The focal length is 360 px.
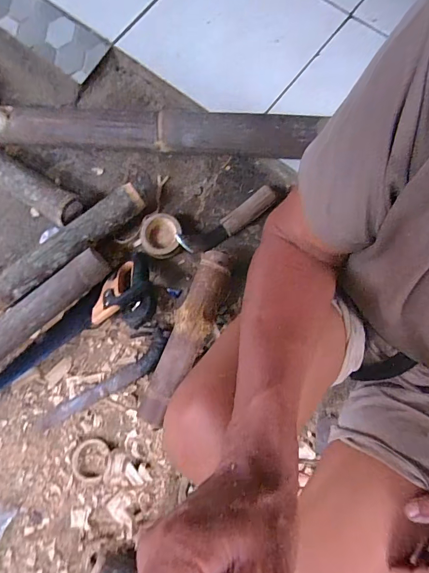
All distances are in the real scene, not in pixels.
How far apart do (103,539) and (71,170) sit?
0.761 metres

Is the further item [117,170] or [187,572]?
[117,170]

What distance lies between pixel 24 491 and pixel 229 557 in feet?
2.377

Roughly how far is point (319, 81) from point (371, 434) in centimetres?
69.9

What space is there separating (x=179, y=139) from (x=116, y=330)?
0.418 metres

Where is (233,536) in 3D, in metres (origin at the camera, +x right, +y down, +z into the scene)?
(0.010, 0.122, 0.182)

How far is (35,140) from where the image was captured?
0.804m

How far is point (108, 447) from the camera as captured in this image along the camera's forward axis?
0.734m

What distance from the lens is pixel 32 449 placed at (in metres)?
0.749

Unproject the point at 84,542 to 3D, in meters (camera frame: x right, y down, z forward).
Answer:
(-0.241, 0.476, 0.703)

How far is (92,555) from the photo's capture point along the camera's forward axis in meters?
0.689

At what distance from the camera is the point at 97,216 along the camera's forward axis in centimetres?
73.4

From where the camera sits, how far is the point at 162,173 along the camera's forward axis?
32.39 inches

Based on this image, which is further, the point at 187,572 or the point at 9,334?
the point at 9,334

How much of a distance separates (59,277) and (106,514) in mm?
462

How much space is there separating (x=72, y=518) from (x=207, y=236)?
1.993ft

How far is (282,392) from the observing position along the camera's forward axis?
266mm

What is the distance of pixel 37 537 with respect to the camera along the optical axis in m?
0.717

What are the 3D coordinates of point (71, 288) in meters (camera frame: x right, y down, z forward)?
(-0.287, 0.003, 0.735)

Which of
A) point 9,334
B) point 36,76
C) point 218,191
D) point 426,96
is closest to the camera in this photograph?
point 426,96

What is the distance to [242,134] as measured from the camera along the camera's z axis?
686mm

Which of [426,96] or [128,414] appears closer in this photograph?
[426,96]

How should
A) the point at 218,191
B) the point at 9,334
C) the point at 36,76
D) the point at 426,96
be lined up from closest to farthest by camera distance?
the point at 426,96, the point at 9,334, the point at 218,191, the point at 36,76
